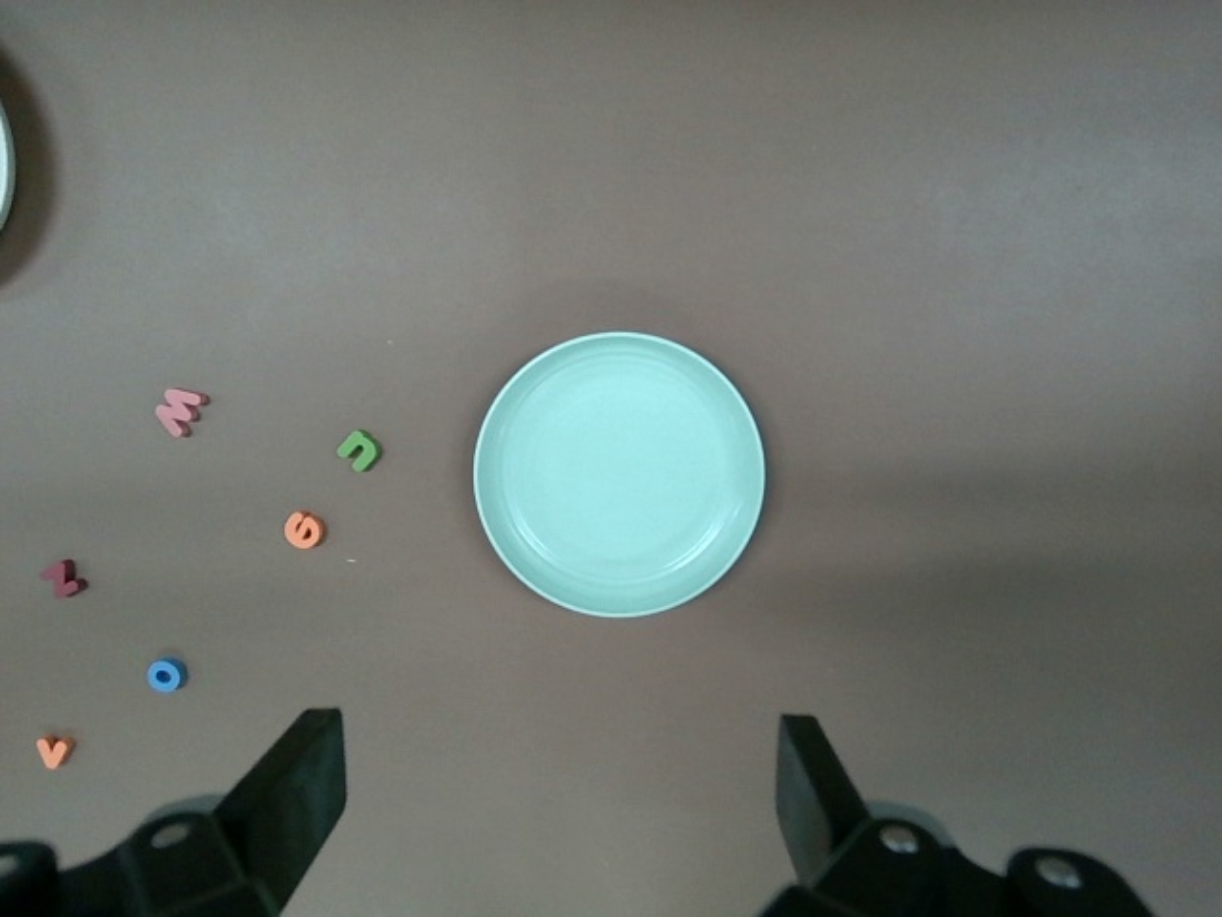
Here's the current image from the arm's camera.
| the round mint-green plate at <617, 449> physical width | 198 mm |
| the round mint-green plate at <617, 449> depth | 521 mm |
